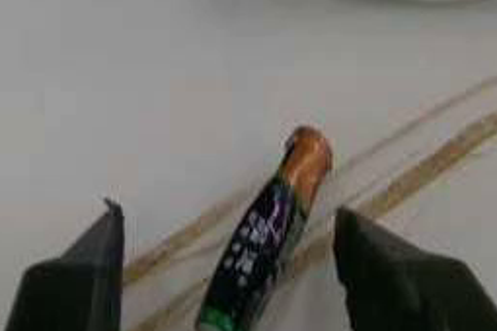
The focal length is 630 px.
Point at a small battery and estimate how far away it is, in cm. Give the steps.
Location: (262, 244)
Opposite edges: (236, 226), (291, 255)
Apparent size = √((291 − 236)² + (255 − 226)²) = 62 px
Physical size ≈ 1.3 cm
Distance from the camera = focal length × physical size ÷ apparent size = 630 × 1.3 ÷ 62 = 13.2 cm
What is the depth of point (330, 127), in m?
0.155
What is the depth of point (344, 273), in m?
0.131
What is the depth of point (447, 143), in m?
0.149
